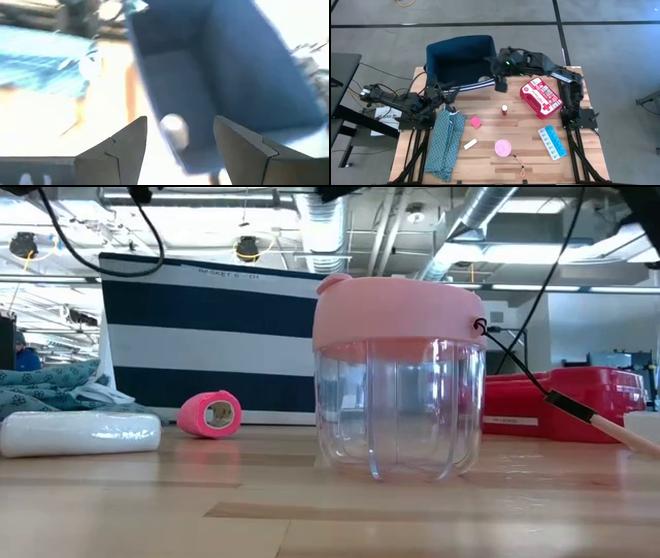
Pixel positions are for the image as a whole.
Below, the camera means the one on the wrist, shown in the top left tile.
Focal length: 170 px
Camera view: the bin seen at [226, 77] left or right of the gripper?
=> right
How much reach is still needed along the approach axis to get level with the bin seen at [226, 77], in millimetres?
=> 344
